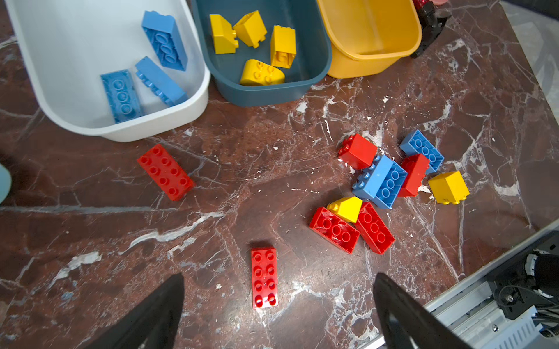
(1) Which one is more distant from the lens: the red lego near <162, 167> or the yellow sloped lego near <449, 188>?
Solution: The yellow sloped lego is farther.
(2) The red lego near <162, 167> — real length? Answer in cm. Round it.
Solution: 7 centimeters or so.
(3) The yellow sloped lego near <449, 188> is how far from the red lego near <162, 167>? Answer in cm. Round it.
Solution: It comes to 42 centimeters.
